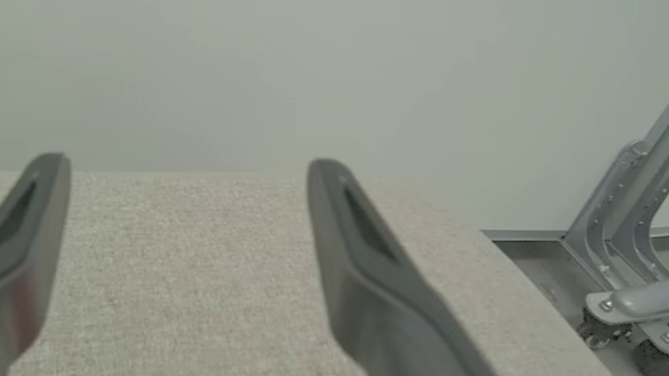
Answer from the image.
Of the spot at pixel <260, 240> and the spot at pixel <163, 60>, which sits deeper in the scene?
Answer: spot at pixel <163, 60>
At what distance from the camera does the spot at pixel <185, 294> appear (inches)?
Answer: 10.6
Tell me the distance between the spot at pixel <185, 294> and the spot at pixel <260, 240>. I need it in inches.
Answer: 2.4
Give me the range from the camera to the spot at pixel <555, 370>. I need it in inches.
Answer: 12.3
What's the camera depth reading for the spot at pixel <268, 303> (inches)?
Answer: 11.1
